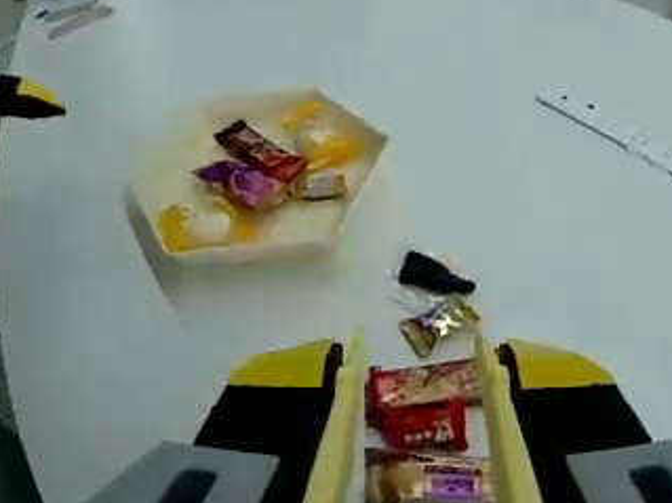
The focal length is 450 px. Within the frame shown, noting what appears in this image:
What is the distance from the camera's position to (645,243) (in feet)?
0.97

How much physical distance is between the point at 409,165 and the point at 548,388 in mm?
313

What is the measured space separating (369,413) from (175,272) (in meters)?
0.17

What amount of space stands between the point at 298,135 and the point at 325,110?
0.04 meters

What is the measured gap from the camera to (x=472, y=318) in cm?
26.8

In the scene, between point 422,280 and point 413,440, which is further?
point 422,280

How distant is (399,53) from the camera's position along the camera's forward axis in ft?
1.74

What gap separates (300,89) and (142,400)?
309 millimetres

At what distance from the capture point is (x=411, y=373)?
24.2 centimetres

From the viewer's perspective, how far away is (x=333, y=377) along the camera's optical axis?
94 mm

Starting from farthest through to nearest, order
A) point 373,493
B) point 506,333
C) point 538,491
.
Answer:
point 506,333 > point 373,493 > point 538,491

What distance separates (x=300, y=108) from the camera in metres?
0.40

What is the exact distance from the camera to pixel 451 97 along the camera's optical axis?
1.480 ft

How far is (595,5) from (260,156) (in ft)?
2.60

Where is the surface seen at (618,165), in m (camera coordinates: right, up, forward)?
(0.270, 0.074, 0.361)

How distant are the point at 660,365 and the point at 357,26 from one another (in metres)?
0.59

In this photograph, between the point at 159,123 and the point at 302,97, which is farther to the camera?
the point at 159,123

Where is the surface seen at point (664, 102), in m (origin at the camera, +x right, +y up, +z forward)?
(0.420, 0.177, 0.433)

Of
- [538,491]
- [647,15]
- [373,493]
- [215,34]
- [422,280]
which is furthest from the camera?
[647,15]

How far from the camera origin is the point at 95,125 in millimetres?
451

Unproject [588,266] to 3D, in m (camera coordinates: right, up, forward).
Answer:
(0.181, -0.018, 0.288)

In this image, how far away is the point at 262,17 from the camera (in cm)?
64.2

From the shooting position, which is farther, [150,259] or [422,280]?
[150,259]
